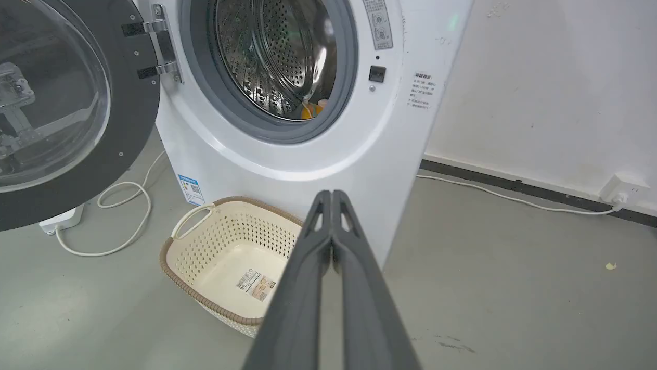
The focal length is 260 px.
### Estimate the distance from the camera to the point at [213, 196]. Reply in plain English.
The depth is 701 mm.

### Can you tell how far the point at [313, 185] is from the camera? Reply in plain English.
Maybe 534 mm.

### Quick one: depth of the point at [227, 138]? Reply in plain English.
It's about 574 mm away.

### What distance separates the point at [54, 140] from the camera? Reply in plain English.
348 mm or so.

